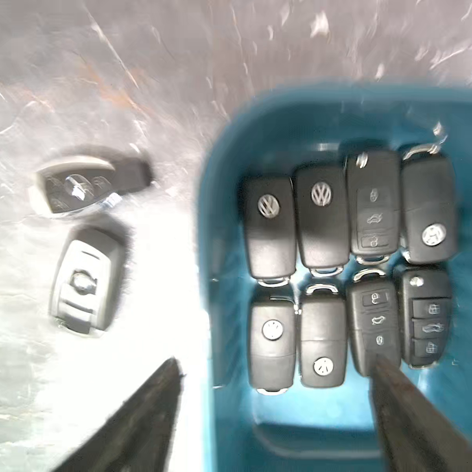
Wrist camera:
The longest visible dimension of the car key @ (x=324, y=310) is 6.9 centimeters.
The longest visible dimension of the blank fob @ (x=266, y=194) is 6.0 centimeters.
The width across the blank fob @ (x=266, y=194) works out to 3.2 centimeters.
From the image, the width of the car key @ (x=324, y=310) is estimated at 3.1 centimeters.
